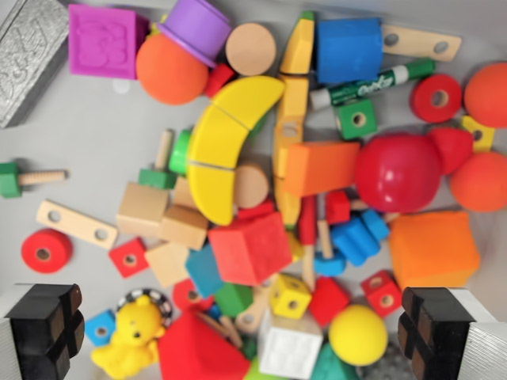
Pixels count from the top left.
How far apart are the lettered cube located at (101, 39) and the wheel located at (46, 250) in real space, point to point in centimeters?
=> 23.1
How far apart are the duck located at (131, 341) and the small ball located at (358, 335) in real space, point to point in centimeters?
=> 23.5
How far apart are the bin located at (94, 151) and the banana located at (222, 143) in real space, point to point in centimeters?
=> 14.9
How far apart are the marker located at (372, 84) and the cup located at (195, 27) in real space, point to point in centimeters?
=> 17.1
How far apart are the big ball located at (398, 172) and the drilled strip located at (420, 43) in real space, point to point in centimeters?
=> 12.6
